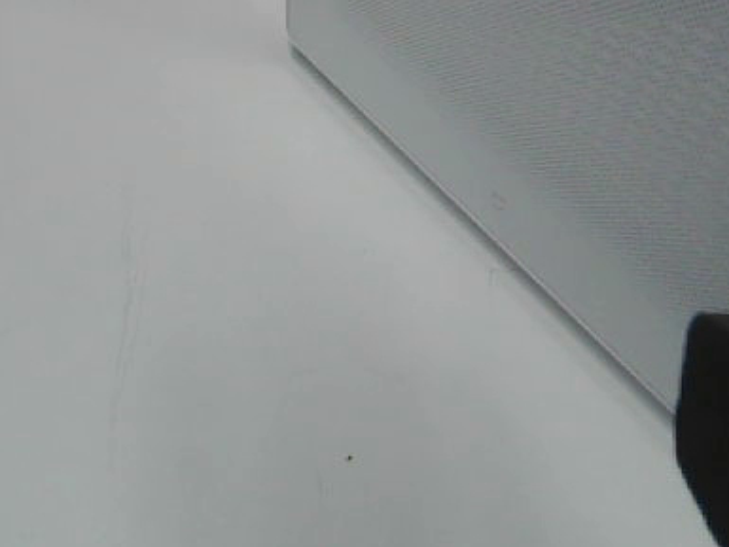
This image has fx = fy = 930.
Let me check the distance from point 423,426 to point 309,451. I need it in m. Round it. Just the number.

0.05

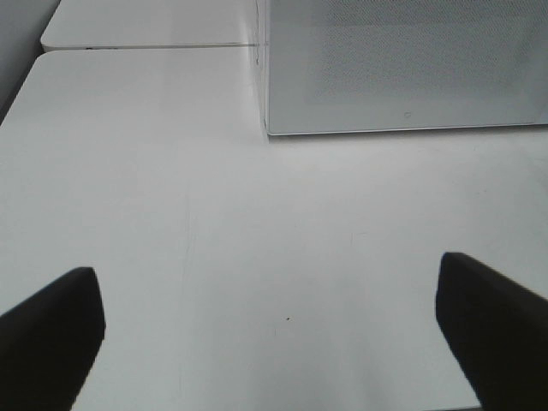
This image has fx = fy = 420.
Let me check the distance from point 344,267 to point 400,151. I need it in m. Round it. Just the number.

0.18

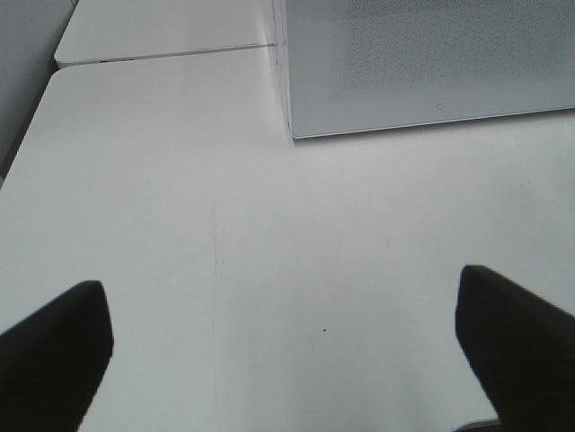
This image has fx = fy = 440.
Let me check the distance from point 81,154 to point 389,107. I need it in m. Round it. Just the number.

0.38

